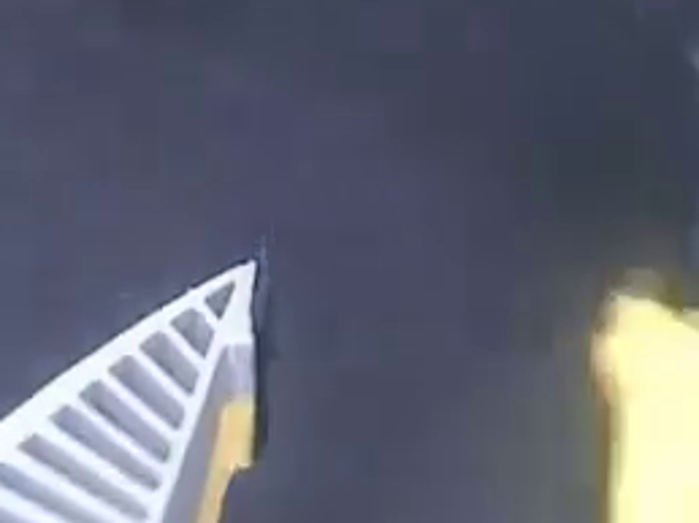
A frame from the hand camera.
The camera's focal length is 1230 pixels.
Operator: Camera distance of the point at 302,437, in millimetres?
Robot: 199 millimetres
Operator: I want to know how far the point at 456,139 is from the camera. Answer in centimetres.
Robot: 18.3 centimetres
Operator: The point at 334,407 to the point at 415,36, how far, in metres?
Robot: 0.060 metres
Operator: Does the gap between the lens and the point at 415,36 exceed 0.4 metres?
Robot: no
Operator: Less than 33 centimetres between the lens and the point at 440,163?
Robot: yes
